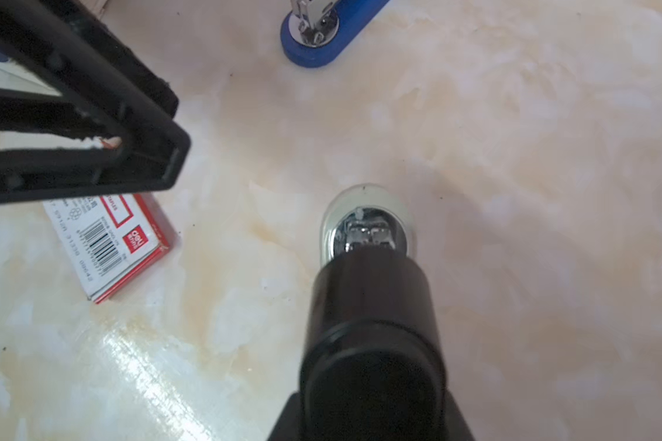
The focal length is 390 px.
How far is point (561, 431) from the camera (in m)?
0.17
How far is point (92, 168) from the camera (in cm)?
8.9
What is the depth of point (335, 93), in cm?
22.2
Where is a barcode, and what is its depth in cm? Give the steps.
Position in the image: (99, 243)
Edge pixels: (91, 225), (111, 268)
Size in the image = √((111 − 91)² + (268 − 225)²) = 47 px
Real size ≈ 2.3 cm
Distance from the camera = focal length × real size / size in the image = 390 × 2.3 / 47 = 19.1 cm
